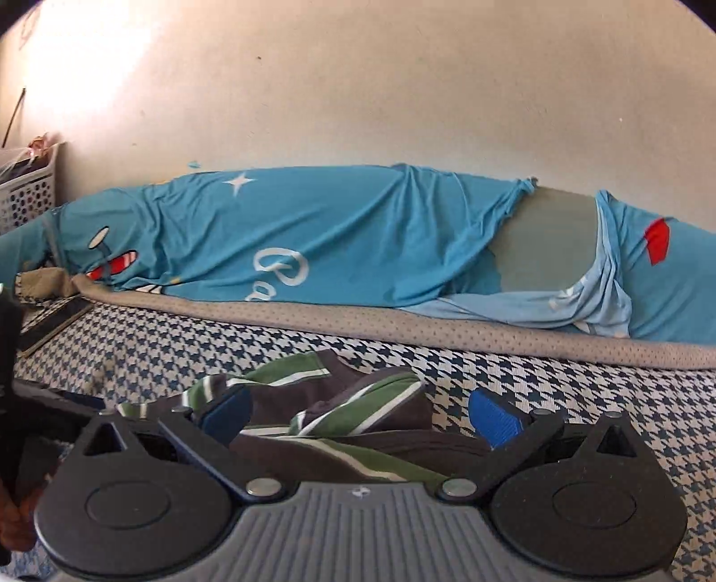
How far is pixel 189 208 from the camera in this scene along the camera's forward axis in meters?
0.40

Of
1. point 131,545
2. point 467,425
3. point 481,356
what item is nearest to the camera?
point 131,545

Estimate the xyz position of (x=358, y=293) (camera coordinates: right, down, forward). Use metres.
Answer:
(-0.003, -0.020, 0.365)

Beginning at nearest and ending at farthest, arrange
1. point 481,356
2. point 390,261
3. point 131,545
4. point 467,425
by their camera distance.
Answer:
point 131,545, point 467,425, point 481,356, point 390,261

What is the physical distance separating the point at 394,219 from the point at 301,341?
0.16m

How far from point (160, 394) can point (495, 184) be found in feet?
1.35

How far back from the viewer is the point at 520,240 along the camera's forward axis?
12.57 inches

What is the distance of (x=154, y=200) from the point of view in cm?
40.5

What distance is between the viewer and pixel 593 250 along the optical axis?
0.984 ft

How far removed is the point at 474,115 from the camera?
1.125 feet

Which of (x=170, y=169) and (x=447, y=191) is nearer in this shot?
(x=447, y=191)

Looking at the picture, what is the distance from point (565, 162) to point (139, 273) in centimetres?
62.9

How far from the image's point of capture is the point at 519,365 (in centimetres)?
29.7

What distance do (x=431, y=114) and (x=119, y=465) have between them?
43.4cm

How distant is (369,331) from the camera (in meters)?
0.35

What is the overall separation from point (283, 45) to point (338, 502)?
50.2cm

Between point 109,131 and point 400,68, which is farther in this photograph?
point 109,131

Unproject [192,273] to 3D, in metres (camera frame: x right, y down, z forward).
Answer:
(-0.232, -0.052, 0.415)

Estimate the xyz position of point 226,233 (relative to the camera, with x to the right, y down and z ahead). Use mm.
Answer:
(-172, -101, 393)

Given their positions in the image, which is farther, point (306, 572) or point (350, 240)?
point (350, 240)

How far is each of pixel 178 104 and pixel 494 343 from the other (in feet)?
1.89

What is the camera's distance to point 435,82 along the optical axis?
13.13 inches

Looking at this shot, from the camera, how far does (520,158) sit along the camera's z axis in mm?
353
